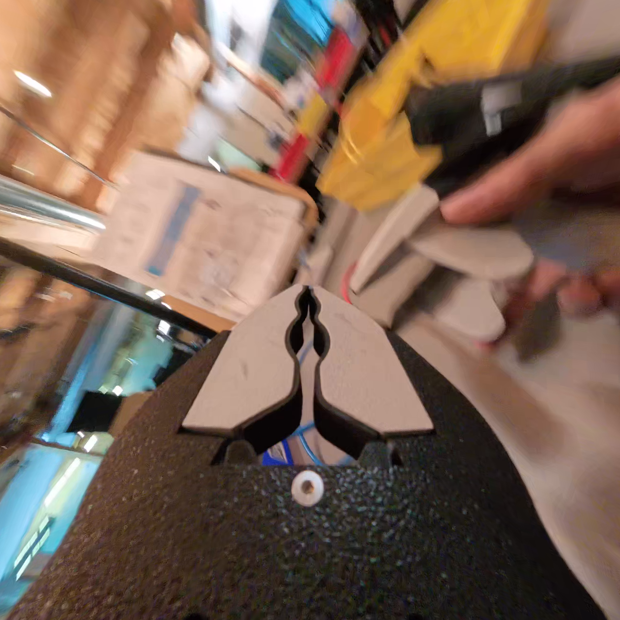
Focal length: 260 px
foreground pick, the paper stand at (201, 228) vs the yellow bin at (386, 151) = The yellow bin.
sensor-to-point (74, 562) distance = 4.3cm.
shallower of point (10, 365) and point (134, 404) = Point (134, 404).
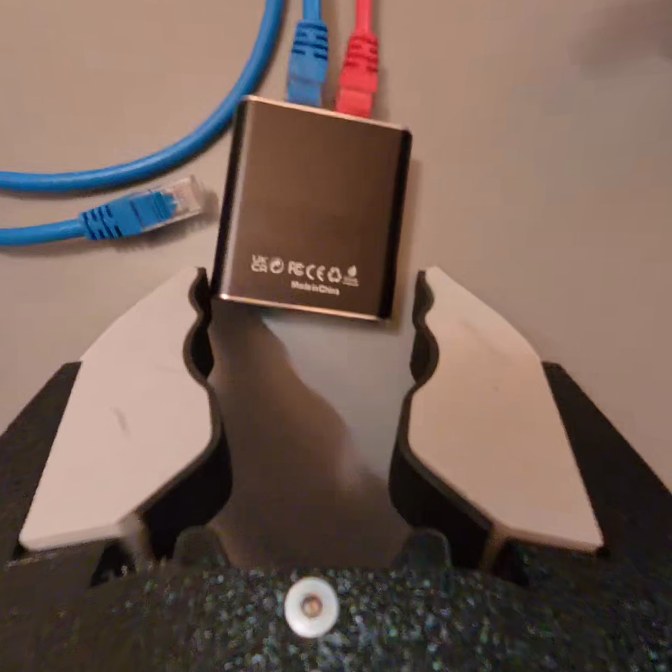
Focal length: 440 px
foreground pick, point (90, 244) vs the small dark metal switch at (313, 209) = The small dark metal switch at (313, 209).
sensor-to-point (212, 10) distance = 14.6cm.
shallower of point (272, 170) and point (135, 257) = Point (272, 170).
